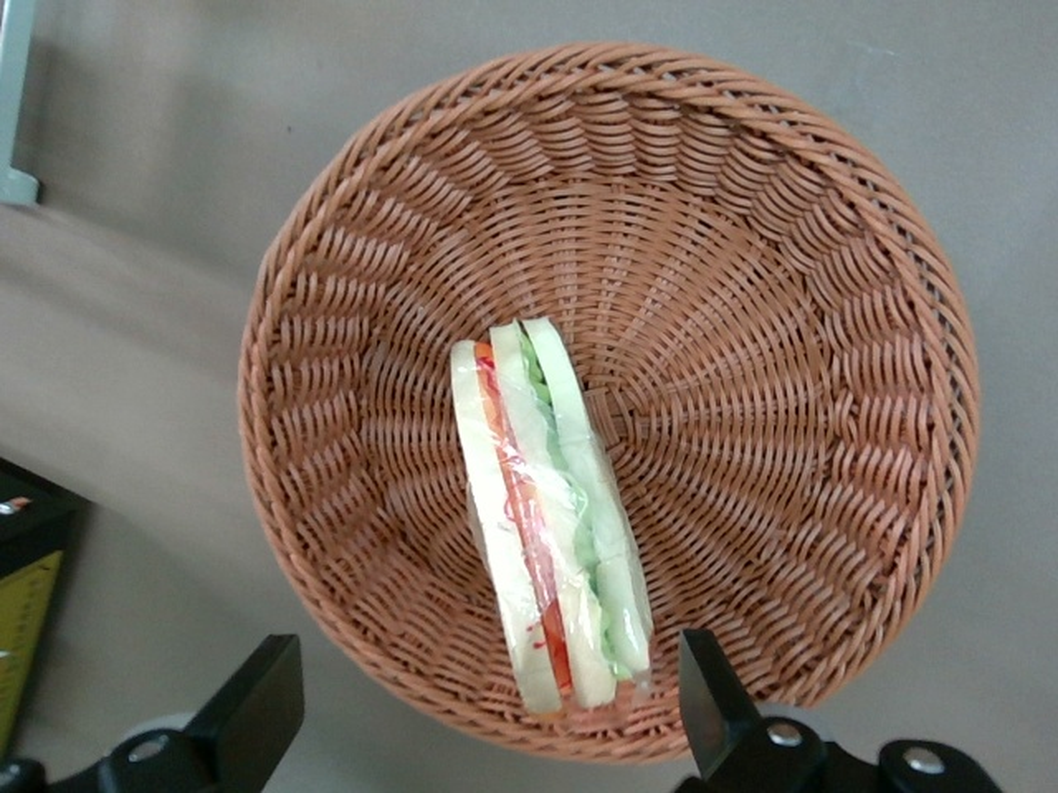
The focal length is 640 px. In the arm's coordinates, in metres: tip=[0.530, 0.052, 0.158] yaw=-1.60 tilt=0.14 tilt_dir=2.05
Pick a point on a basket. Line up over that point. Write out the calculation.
Basket: pixel (748, 289)
Going straight down, the gripper lands at: (523, 506)
Offset right in the image ≈ 0.089 m
Offset up in the image ≈ 0.073 m
Image right, in the arm's axes = (cos(yaw), sin(yaw)) = (cos(-1.60), sin(-1.60)) = (-0.029, -1.000)
Image up, in the arm's axes = (-sin(yaw), cos(yaw)) = (1.000, -0.029)
Move = offset right · image right + offset up · image up = 0.089 · (-0.029, -1.000) + 0.073 · (1.000, -0.029) = (0.070, -0.091) m
Target = tip + move = (0.530, 0.052) + (0.070, -0.091) = (0.600, -0.039) m
Distance to move = √(0.070² + (-0.091)²) = 0.115 m
Lined up to begin with (within 0.02 m)? 0.115 ≥ 0.02, so no
